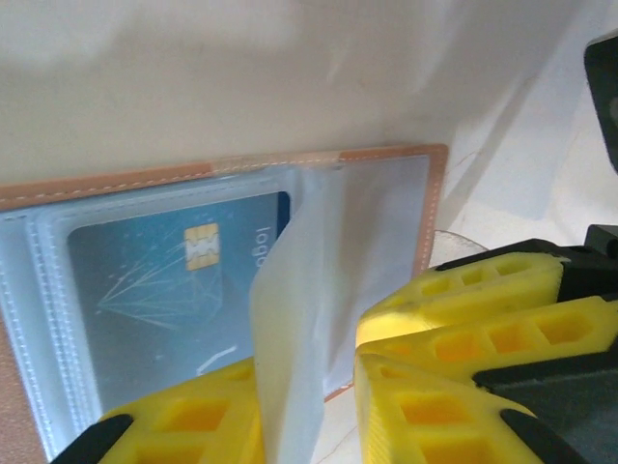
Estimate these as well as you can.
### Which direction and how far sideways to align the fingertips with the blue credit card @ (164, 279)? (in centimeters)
About 3.5 centimeters to the left, I think.

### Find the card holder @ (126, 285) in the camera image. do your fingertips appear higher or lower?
The fingertips are lower in the camera image.

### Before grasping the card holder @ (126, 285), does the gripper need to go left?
yes

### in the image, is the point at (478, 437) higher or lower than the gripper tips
The point at (478, 437) is lower in the image.

